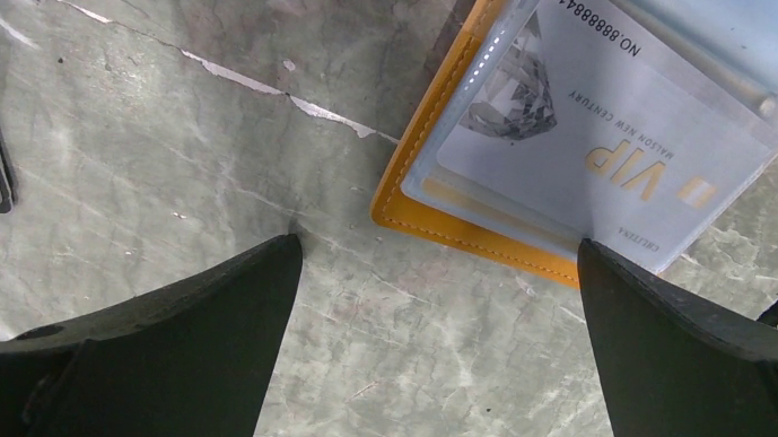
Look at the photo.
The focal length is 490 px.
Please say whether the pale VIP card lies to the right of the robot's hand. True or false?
True

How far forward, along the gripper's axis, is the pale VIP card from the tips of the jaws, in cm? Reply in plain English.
Along the tool axis, the pale VIP card sits beyond the tool tip by 1.1 cm.

